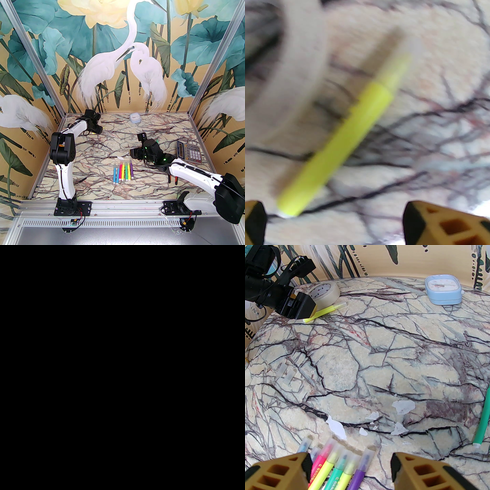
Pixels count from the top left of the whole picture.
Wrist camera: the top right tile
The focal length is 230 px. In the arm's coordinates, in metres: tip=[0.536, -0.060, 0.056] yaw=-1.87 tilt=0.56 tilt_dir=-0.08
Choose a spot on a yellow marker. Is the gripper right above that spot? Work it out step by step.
Yellow marker: pixel (345, 133)
Spot straight below the gripper: (332, 179)
Error right in the picture ≈ 0.009 m
Error up in the picture ≈ 0.030 m
Picture right, in the arm's axes = (cos(yaw), sin(yaw)) = (cos(-1.87), sin(-1.87)) = (-0.295, -0.956)
Picture up, in the arm's axes = (-sin(yaw), cos(yaw)) = (0.956, -0.295)
Move = error right * picture right + error up * picture up = 0.009 * (-0.295, -0.956) + 0.030 * (0.956, -0.295) = (0.026, -0.017) m
Goal = tip + move = (0.536, -0.060) + (0.026, -0.017) = (0.562, -0.077) m
Distance to move = sqrt(0.026^2 + (-0.017)^2) = 0.031 m
Lined up (within 0.02 m)? 0.031 >= 0.02, so no
